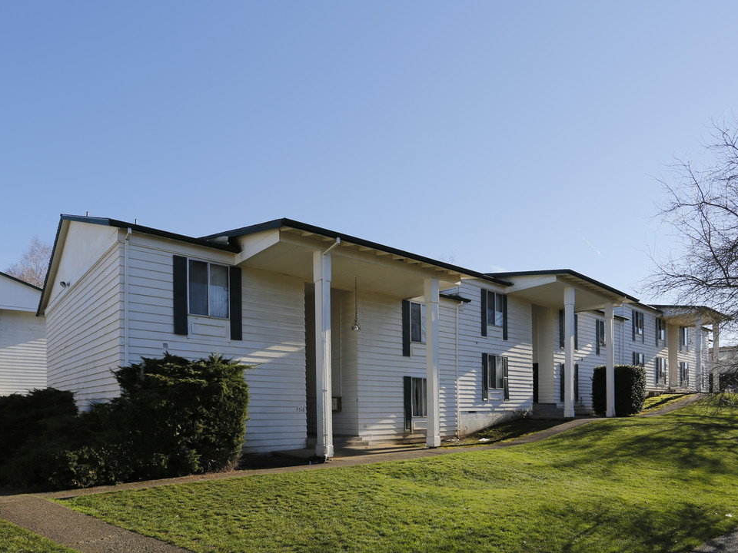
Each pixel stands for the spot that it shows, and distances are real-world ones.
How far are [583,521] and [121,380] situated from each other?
330 inches

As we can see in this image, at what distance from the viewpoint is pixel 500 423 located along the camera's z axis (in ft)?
75.6

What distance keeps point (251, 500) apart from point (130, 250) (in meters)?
6.38

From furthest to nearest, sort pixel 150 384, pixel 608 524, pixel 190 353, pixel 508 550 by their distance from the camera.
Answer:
1. pixel 190 353
2. pixel 150 384
3. pixel 608 524
4. pixel 508 550

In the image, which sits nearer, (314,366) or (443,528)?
(443,528)

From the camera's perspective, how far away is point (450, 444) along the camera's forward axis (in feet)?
59.7

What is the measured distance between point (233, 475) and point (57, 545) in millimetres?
4438

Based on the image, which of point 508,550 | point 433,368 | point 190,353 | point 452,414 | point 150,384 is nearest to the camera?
point 508,550

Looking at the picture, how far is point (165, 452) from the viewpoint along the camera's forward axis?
1073cm

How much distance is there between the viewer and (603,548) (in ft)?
24.5

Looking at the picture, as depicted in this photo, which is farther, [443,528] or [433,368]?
[433,368]

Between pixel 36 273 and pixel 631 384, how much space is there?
39855 mm

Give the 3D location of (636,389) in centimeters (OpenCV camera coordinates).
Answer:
(1070, 451, 2480)

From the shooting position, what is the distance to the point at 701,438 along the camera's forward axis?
17.2 meters

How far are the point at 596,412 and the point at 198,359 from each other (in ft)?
61.7

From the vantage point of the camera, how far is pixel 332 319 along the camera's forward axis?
61.9 ft

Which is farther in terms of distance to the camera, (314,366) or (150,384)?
(314,366)

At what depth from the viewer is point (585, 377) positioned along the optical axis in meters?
29.1

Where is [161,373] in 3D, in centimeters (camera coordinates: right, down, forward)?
(-381, 178, 1145)

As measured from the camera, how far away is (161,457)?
34.4ft

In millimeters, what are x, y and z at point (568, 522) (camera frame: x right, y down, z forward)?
(2705, 3341, 8407)

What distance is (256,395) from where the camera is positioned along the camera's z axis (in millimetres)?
14624

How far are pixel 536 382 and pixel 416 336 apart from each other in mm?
9483
